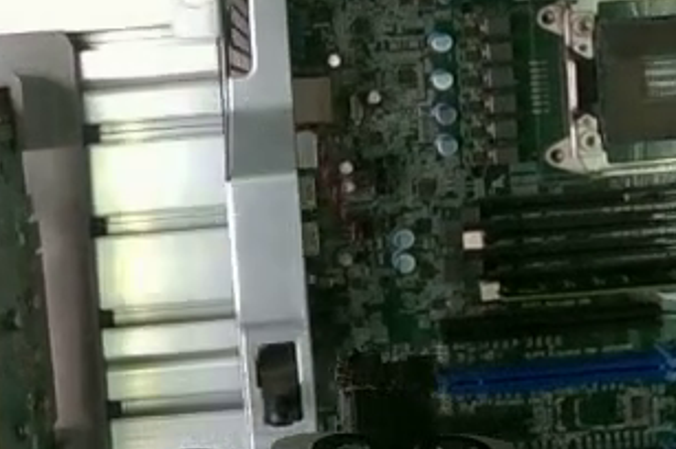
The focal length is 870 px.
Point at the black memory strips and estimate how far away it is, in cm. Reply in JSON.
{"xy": [657, 241], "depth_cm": 35.4}
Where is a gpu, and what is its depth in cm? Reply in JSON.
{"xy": [3, 315], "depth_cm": 30.6}
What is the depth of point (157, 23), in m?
0.369
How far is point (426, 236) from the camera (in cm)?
35.5
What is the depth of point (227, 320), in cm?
37.3
